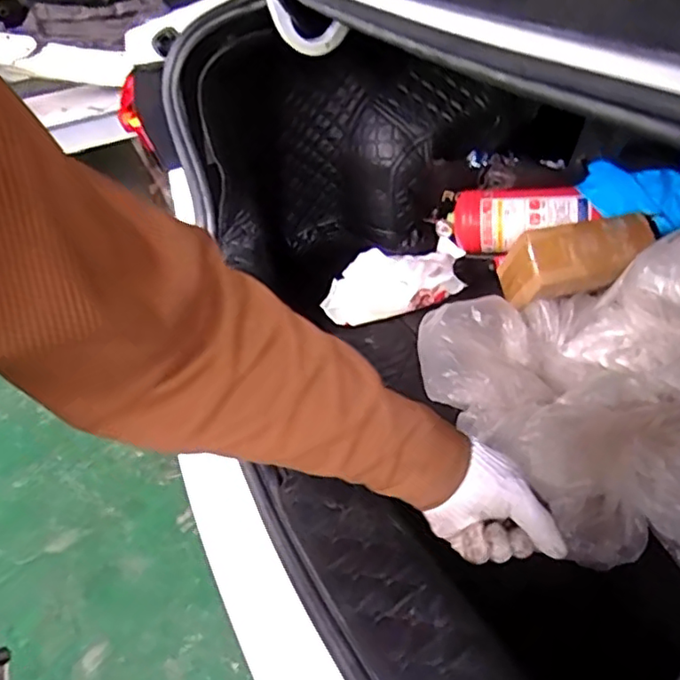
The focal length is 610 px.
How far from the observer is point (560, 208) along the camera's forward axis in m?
1.14

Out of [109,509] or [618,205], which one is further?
[109,509]

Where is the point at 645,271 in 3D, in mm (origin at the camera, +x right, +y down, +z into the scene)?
(439, -99, 831)

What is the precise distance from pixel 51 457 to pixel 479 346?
1326 millimetres

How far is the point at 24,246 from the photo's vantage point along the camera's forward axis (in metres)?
0.28

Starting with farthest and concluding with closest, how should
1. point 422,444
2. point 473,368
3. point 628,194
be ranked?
1. point 628,194
2. point 473,368
3. point 422,444

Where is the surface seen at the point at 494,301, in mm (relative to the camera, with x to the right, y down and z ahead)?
(243, -61, 938)

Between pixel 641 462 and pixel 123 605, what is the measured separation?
3.680 feet

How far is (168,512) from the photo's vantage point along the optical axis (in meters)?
1.61

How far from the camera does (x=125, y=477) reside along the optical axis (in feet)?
5.62

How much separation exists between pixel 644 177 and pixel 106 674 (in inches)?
54.36

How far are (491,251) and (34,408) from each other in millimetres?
1409

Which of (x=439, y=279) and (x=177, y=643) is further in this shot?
(x=177, y=643)

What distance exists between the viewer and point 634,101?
1.203 feet

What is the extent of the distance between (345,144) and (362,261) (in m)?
0.31

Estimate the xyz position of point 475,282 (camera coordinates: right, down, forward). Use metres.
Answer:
(0.262, -0.110, 1.151)

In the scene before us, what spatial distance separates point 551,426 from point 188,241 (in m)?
0.55

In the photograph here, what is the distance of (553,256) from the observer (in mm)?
917

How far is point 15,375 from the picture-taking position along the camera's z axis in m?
0.38

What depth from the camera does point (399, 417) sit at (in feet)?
1.64

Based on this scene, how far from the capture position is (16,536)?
151.5 centimetres

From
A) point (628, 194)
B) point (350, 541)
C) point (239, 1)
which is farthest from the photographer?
point (628, 194)

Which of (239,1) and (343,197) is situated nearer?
(239,1)
